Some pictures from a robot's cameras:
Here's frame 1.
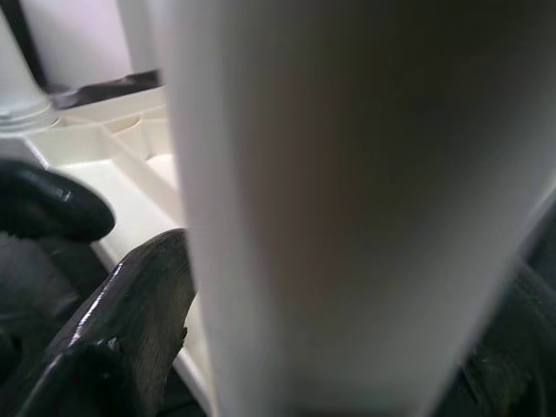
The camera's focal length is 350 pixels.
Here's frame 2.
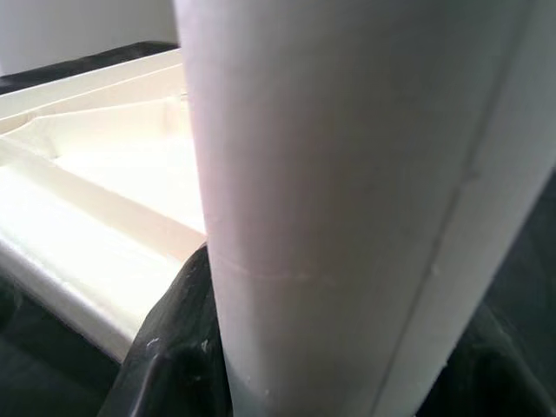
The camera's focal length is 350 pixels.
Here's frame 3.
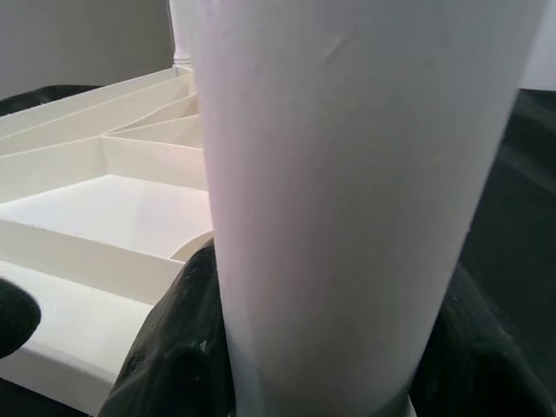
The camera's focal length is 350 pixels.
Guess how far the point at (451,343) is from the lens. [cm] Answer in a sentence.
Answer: The distance from the camera to the point at (451,343) is 5.5 cm.
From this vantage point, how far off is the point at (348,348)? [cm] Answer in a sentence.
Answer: From the viewpoint of this photo, the point at (348,348) is 5.4 cm away.
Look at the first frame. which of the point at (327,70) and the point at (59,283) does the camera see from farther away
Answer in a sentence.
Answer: Checking the point at (327,70) against the point at (59,283), the farther from the camera turns out to be the point at (59,283).
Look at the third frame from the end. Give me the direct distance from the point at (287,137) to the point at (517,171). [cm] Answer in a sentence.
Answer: Between the point at (287,137) and the point at (517,171), the distance is 5.4 cm.
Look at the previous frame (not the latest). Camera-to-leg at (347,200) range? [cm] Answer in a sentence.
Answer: From the lens, the leg at (347,200) is about 5.2 cm away.
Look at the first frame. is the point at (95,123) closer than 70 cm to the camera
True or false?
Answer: true
